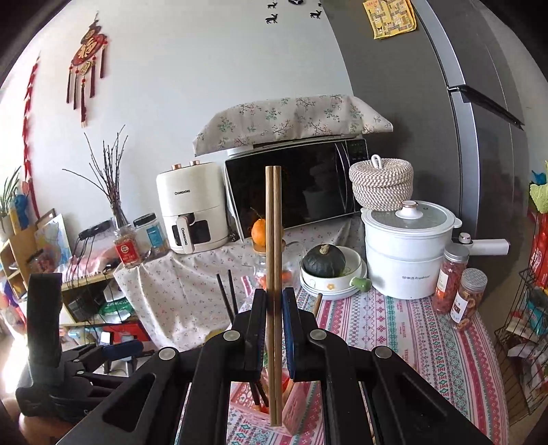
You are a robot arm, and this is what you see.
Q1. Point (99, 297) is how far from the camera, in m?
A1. 0.740 meters

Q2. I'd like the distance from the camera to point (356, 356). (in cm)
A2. 6.9 centimeters

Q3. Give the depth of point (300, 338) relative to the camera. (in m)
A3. 0.077 meters

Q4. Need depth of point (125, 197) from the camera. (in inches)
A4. 31.2 inches

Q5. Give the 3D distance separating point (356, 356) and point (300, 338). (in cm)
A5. 2.4 centimeters

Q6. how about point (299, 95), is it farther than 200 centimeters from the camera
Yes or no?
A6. No

